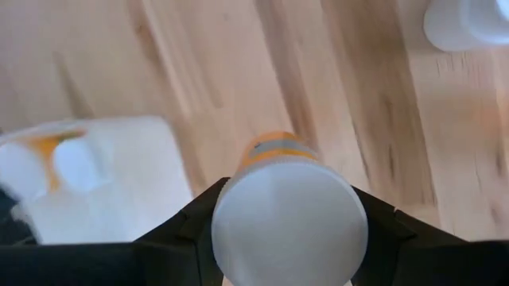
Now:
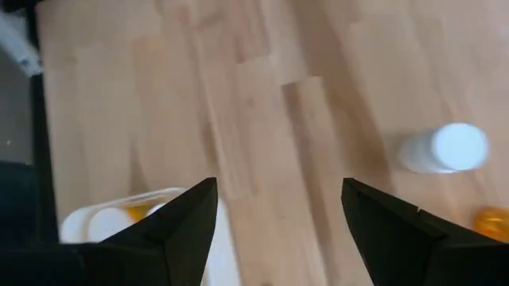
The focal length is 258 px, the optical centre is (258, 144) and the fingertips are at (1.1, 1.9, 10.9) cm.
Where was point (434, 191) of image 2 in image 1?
[476, 78]
